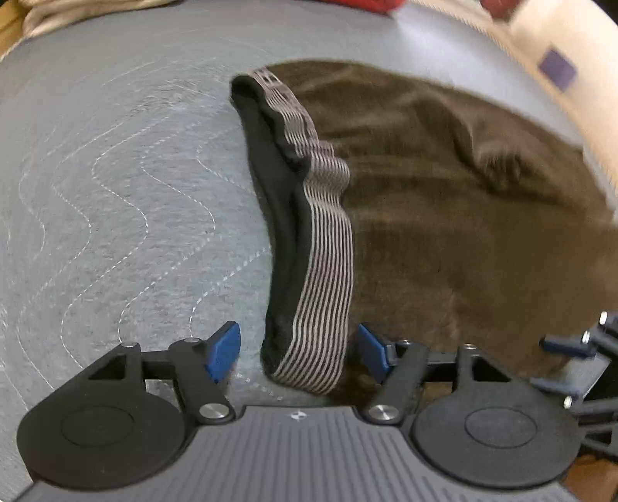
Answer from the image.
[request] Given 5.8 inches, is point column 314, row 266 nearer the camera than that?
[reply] no
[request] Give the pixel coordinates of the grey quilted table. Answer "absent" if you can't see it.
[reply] column 115, row 173
